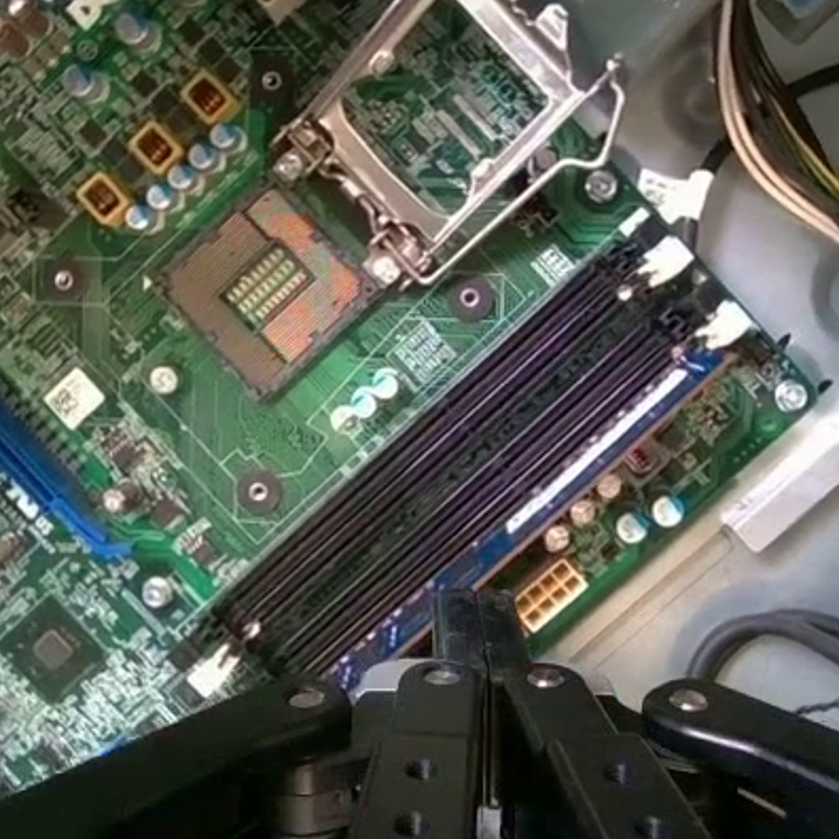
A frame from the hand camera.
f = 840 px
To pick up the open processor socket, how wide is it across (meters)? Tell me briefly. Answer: Best guess: 0.040 m.
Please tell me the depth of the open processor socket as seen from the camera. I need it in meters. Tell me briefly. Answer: Approximately 0.217 m.
